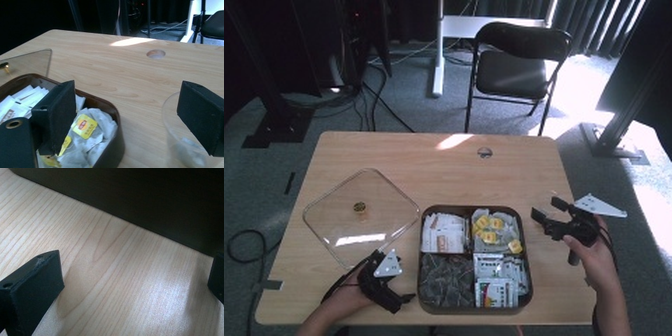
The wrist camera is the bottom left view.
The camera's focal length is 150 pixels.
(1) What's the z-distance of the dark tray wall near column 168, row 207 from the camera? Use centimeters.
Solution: Approximately 8.2 centimeters.
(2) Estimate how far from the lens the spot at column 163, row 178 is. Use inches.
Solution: 2.8 inches or so.
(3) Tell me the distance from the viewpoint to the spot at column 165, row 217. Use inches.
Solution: The camera is 3.5 inches from the spot at column 165, row 217.
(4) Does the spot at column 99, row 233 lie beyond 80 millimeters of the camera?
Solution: Yes.
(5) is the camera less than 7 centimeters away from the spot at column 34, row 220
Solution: No.
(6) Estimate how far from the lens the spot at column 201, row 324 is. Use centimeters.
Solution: Approximately 8.3 centimeters.
